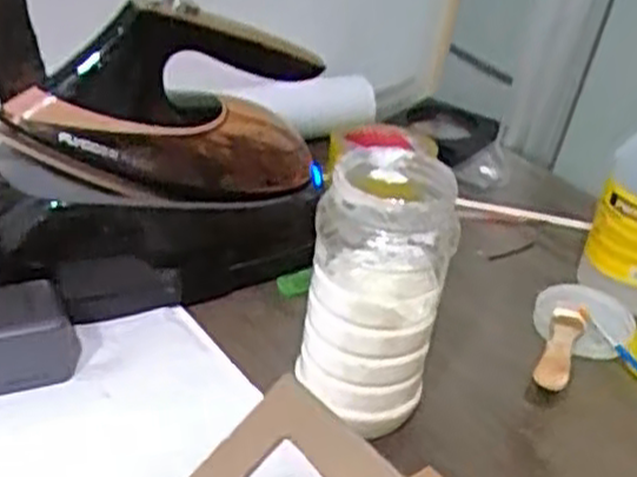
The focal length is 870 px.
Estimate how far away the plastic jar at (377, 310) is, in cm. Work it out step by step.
Edge pixels: (403, 149), (362, 437)
Physical size ≈ 17.3 cm
Size in pixels = √((403 − 362)² + (437 − 149)²) = 291 px
Distance from the camera = focal length × physical size ÷ size in pixels = 870 × 17.3 ÷ 291 = 51.7 cm
